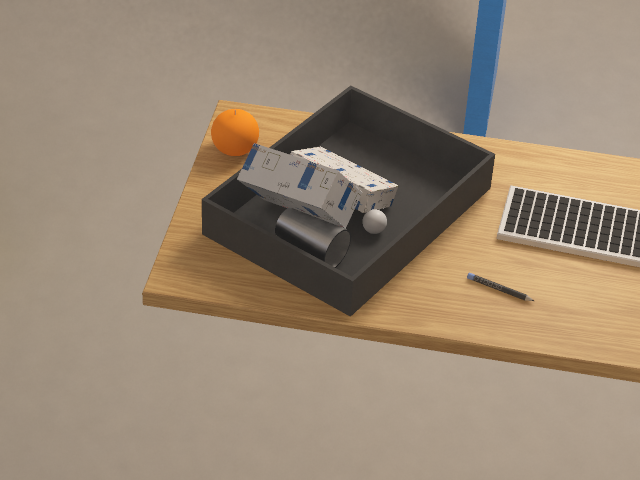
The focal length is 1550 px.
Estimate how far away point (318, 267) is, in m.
2.368
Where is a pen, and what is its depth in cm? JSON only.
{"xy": [499, 287], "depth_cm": 243.2}
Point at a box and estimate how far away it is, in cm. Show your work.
Location: (300, 185)
Edge pixels: (243, 165), (356, 204)
Apparent span = √((356 - 243)² + (204 - 165)²) = 120 px
Actual span ≈ 19.1 cm
Depth = focal length · actual span / apparent span = 1550 · 19.1 / 120 = 246.7 cm
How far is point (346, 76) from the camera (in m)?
4.207
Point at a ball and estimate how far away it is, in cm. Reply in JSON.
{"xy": [374, 221], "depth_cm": 249.7}
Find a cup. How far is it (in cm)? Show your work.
Location: (314, 236)
Edge pixels: (279, 217), (347, 251)
Apparent span = √((347 - 279)² + (251 - 217)²) = 76 px
Actual span ≈ 12.2 cm
Depth = focal length · actual span / apparent span = 1550 · 12.2 / 76 = 248.8 cm
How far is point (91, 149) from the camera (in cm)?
393.3
